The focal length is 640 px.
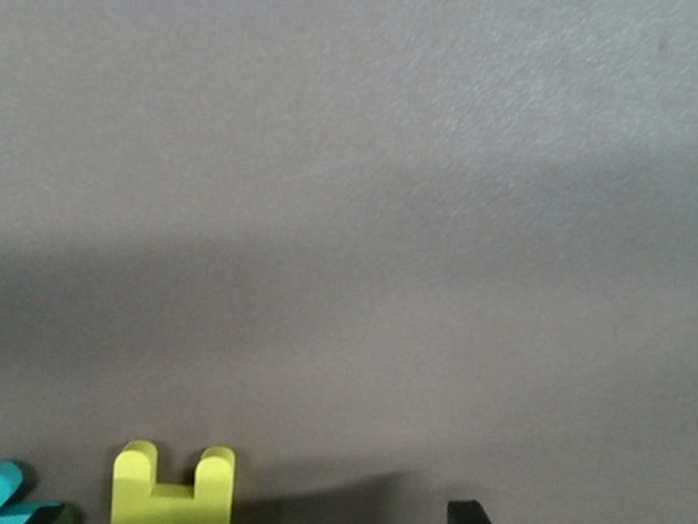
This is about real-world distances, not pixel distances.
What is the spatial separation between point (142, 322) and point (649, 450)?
0.455 ft

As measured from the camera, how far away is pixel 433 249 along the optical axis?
0.534ft

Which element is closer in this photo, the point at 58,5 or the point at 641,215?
the point at 58,5

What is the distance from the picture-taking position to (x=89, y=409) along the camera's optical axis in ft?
0.519

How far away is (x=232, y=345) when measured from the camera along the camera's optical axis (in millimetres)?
160

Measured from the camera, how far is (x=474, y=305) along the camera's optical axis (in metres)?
0.165

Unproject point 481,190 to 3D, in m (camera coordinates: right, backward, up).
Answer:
(0.033, -0.162, 0.018)

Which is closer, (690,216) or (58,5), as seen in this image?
(58,5)

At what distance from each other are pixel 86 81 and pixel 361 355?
0.095 meters

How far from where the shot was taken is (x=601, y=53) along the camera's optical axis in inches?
6.37

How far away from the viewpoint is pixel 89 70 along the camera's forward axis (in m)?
0.149

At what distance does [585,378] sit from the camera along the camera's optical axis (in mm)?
171

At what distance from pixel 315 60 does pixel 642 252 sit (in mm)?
96

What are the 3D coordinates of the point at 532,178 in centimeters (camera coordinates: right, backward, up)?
(4.6, -16.3, 2.1)

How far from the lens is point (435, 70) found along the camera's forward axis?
6.22 inches

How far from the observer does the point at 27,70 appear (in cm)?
14.8

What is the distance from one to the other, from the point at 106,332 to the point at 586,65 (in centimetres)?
13.7

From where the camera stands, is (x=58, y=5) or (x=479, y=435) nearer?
(x=58, y=5)

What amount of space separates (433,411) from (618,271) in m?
0.059

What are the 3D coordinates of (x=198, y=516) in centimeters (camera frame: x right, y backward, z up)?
(-3.8, -15.7, -6.4)

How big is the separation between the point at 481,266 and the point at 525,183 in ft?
0.076
